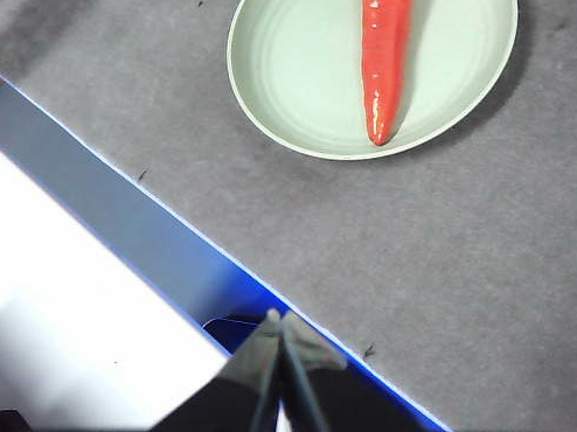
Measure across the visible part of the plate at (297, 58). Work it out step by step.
Actual size ≈ 19.3 cm
Opposite edges: (226, 54), (509, 54)
Size in pixels = 509 − 226 = 283 px
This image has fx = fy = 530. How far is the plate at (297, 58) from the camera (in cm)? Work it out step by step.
Distance from the camera = focal length × actual size ÷ size in pixels = 530 × 19.3 ÷ 283 = 36.1 cm
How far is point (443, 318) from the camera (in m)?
0.318
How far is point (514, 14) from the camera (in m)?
0.334
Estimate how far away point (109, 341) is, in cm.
39.9
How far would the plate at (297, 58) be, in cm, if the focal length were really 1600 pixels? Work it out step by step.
Distance from the camera = focal length × actual size ÷ size in pixels = 1600 × 19.3 ÷ 283 = 109.1 cm
